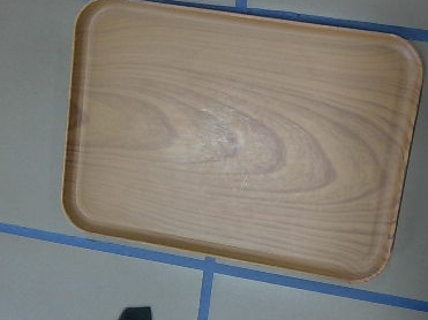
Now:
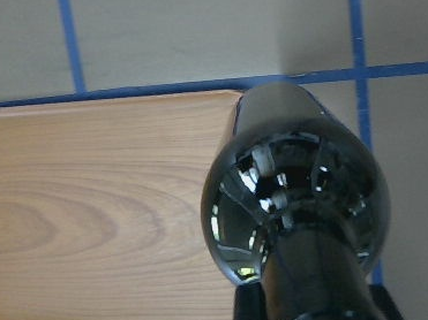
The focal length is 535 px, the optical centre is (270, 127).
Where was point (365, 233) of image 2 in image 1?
moved
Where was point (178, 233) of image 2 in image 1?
[298, 167]
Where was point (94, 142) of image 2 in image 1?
[240, 58]
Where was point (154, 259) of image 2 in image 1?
[266, 187]
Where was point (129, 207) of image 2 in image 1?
[257, 131]
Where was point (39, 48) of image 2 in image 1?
out of view
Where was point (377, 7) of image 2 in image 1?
out of view
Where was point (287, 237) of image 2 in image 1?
out of view
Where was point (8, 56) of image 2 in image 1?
out of view
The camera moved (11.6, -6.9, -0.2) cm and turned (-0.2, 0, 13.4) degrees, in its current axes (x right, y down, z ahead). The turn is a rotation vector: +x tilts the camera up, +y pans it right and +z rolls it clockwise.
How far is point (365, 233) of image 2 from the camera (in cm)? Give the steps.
Match in image 1: it moved, so can't triangulate
Estimated depth ≈ 19.7 cm
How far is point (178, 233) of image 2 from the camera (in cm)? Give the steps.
Match in image 1: (298, 167)
Lens distortion: small
Without the rotation = (298, 167) rotated by (0.2, 0, -13.4) degrees = (306, 158)
Parallax in x = 306 − 178 = 128 px
Pixels from centre = 306 − 270 = 36 px
Depth = (focal length × move right − pixels from centre × move ahead) / parallax = (535 × 11.6 − 36 × (-0.2)) / 128 = (6206 − (-7.2)) / 128 = 6213.2 / 128 = 48.5 cm
